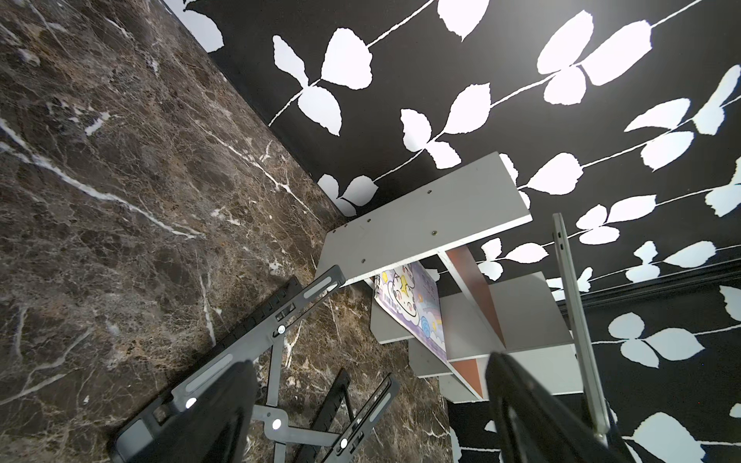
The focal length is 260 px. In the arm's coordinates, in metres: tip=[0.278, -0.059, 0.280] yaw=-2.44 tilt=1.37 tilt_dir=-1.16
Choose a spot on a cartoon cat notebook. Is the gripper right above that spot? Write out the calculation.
Cartoon cat notebook: pixel (405, 294)
Spot straight below the gripper: (89, 430)
Error right in the picture ≈ 0.329 m
Error up in the picture ≈ 0.217 m
Picture right, in the arm's axes = (cos(yaw), sin(yaw)) = (cos(-2.44), sin(-2.44)) = (-0.764, -0.645)
Picture up, in the arm's axes = (-sin(yaw), cos(yaw)) = (0.645, -0.764)
Move = error right * picture right + error up * picture up = 0.329 * (-0.764, -0.645) + 0.217 * (0.645, -0.764) = (-0.111, -0.378) m
Target = tip + move = (0.278, -0.059) + (-0.111, -0.378) = (0.167, -0.437) m
Length of the move = sqrt((-0.111)^2 + (-0.378)^2) = 0.394 m
Lined up (within 0.02 m)? 0.394 >= 0.02, so no
